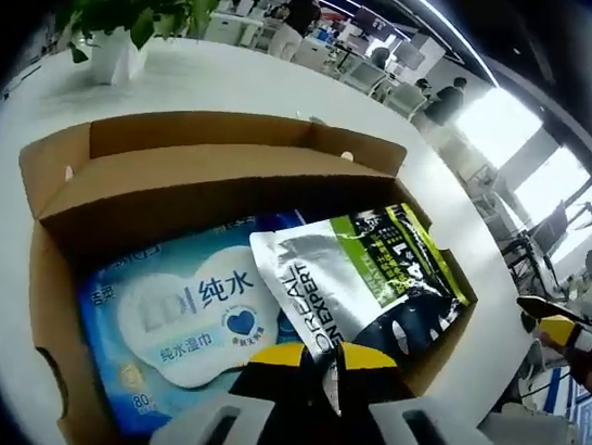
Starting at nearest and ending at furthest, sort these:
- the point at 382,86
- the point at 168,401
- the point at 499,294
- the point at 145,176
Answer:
the point at 168,401, the point at 145,176, the point at 499,294, the point at 382,86

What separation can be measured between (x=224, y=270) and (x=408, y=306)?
0.413 feet

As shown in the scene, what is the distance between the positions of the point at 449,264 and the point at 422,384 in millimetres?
121

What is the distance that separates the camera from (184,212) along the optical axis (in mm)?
124

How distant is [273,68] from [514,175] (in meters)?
4.528

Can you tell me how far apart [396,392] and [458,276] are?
162 mm

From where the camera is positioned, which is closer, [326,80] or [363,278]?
[363,278]

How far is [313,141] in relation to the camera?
314 mm

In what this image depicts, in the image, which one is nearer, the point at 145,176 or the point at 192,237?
the point at 145,176

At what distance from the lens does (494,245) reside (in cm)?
55.1

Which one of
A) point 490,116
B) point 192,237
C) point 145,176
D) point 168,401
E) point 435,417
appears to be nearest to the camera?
point 435,417

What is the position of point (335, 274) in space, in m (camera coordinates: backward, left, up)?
(-0.139, -0.025, -0.032)

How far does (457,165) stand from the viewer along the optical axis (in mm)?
3493

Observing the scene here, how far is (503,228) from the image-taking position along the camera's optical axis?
144.9cm

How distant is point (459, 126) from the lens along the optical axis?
3.586m

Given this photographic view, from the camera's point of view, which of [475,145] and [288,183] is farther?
[475,145]

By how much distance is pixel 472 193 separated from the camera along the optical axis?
336.9 cm

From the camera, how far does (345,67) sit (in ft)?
6.975

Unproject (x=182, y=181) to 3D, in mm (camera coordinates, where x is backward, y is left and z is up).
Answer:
(-112, 62, 22)

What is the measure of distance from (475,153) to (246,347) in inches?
196.32

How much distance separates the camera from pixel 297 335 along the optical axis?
5.02 inches

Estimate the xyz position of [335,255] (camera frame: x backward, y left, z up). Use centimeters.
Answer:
(-14.8, -2.6, -2.2)

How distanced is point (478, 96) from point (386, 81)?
2.735 meters
